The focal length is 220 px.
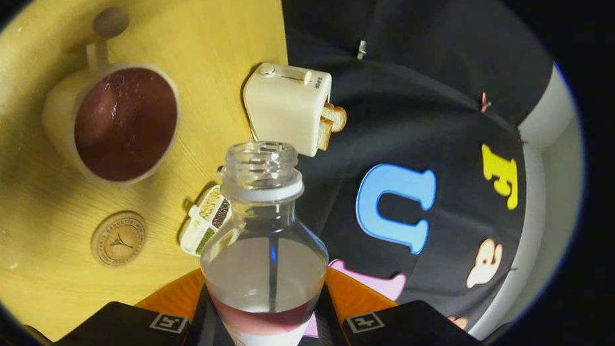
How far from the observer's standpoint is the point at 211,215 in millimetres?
375

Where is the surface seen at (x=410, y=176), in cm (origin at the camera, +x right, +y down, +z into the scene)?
(38.9, 1.3, 75.5)

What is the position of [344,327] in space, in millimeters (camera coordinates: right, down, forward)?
(20, 73, 68)

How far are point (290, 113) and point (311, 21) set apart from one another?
0.844 m

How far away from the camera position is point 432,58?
32.86 inches

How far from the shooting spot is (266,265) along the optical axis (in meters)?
0.084

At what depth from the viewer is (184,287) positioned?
93mm

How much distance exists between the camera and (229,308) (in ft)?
0.270

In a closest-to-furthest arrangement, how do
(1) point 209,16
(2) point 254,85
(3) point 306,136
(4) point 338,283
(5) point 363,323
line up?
(5) point 363,323
(4) point 338,283
(1) point 209,16
(2) point 254,85
(3) point 306,136

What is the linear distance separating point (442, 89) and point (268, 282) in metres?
1.289

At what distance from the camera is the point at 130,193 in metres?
0.197

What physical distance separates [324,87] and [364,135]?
46.7 centimetres

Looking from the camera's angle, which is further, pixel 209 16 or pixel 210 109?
pixel 210 109

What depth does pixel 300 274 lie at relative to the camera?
8.7 centimetres

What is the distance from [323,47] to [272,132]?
0.819m

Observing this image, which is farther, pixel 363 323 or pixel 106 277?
pixel 106 277

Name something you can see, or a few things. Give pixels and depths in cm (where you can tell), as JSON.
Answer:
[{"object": "table", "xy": [198, 13]}, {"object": "bottle", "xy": [264, 259], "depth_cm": 8.4}]

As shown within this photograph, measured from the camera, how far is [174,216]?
30.1cm
